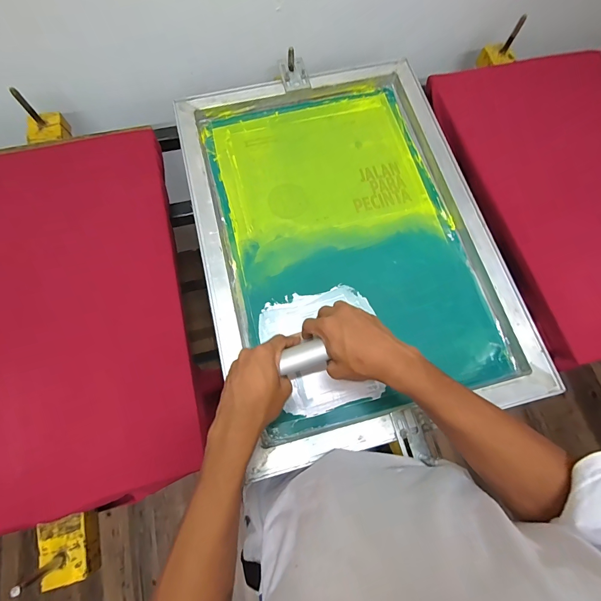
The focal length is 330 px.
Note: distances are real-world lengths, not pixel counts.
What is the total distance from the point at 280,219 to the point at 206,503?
0.427 m

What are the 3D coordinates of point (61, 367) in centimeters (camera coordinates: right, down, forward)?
(-38.1, 10.7, 52.8)

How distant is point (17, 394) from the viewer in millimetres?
498

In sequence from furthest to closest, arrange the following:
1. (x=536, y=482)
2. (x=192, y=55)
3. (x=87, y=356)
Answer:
(x=192, y=55)
(x=87, y=356)
(x=536, y=482)

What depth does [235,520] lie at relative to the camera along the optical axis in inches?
12.59

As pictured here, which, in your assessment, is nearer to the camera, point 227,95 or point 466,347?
point 466,347

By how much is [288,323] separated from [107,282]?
351 millimetres

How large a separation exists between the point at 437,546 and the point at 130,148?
72.8cm

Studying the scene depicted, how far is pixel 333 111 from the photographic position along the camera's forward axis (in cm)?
65.2

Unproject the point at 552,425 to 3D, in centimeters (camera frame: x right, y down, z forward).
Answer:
(103.9, 51.5, 136.5)

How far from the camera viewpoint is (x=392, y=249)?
561mm

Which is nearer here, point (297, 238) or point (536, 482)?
point (536, 482)

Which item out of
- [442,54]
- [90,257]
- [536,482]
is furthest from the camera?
[442,54]

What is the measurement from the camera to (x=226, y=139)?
62.6 cm

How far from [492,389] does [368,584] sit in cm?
35.8

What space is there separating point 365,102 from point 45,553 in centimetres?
88.9

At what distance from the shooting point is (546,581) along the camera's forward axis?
186 millimetres

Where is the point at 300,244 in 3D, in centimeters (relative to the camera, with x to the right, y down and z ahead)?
(0.0, -9.6, 56.1)

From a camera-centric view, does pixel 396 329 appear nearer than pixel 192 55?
Yes

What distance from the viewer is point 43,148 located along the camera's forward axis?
609mm

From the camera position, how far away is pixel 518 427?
1.052ft

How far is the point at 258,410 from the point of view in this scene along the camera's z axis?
33.8 cm

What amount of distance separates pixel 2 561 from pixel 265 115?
159.8cm
